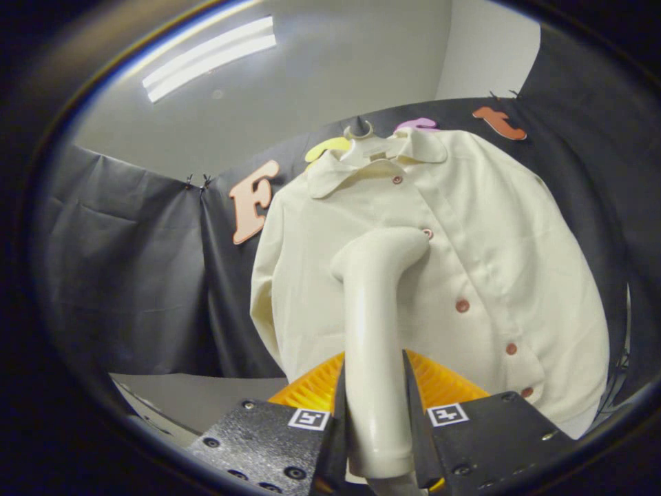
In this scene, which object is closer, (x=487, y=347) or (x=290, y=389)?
(x=290, y=389)

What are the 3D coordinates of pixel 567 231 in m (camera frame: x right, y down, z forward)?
(0.286, -0.030, 0.160)

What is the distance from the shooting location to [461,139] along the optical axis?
0.30 metres

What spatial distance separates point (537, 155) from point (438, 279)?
82.1 centimetres

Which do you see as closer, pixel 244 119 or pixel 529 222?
pixel 529 222

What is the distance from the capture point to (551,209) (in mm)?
181

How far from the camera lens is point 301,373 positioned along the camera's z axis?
220 millimetres

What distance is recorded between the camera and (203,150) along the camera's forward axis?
1763mm

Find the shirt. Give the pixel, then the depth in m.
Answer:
(484, 227), 0.220 m

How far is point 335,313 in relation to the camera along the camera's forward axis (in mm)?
239

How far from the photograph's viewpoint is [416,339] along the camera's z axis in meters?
0.20

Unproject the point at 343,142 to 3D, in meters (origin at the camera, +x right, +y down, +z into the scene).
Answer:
(0.031, -0.457, 0.773)

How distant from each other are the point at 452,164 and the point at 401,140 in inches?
4.33

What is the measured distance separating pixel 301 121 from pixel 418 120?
4.905 ft

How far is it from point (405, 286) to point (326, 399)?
16.8cm

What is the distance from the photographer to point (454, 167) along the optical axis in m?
0.27

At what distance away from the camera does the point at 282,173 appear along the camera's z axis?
828 millimetres

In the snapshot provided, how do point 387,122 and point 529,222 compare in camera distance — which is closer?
point 529,222

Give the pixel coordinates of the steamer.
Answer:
(374,331)
